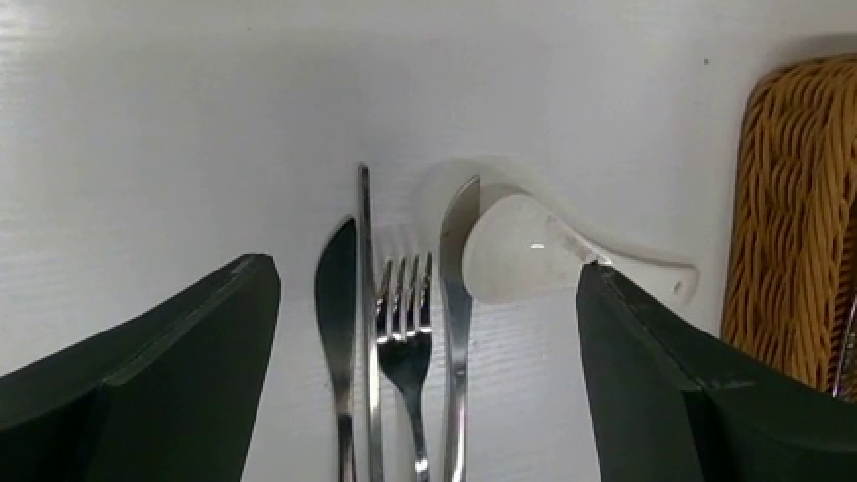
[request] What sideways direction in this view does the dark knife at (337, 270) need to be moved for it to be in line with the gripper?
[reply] Right.
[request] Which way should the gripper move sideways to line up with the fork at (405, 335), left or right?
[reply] Left.
